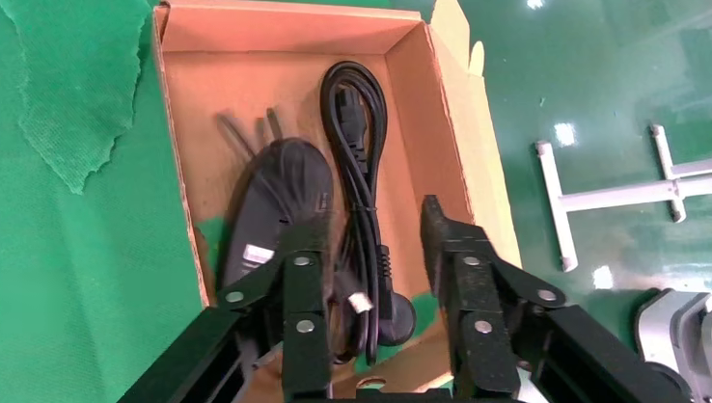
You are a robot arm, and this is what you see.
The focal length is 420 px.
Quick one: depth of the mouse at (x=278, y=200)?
25.5 centimeters.
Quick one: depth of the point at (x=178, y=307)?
24.0 centimeters.
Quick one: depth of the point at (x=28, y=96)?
21.7 centimeters.
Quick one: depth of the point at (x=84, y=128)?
22.7 centimeters.
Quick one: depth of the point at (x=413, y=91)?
32.3 centimeters.
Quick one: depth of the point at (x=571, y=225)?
159.4 centimeters.
